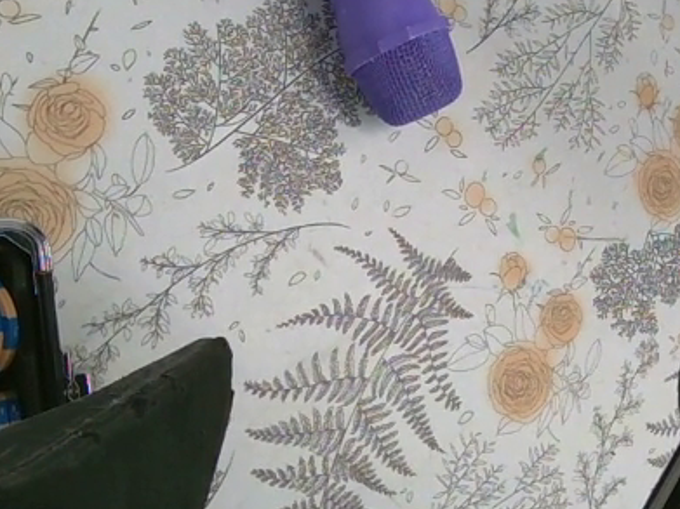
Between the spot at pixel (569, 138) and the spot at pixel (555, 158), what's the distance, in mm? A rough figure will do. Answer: 15 mm
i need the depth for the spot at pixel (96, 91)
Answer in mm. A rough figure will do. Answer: 311 mm
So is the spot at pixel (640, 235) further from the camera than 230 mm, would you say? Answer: Yes
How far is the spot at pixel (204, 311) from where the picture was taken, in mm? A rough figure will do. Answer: 322 mm
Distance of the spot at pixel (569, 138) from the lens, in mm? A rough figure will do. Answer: 391 mm
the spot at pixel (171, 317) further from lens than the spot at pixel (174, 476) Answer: Yes
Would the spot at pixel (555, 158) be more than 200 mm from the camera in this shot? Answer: Yes
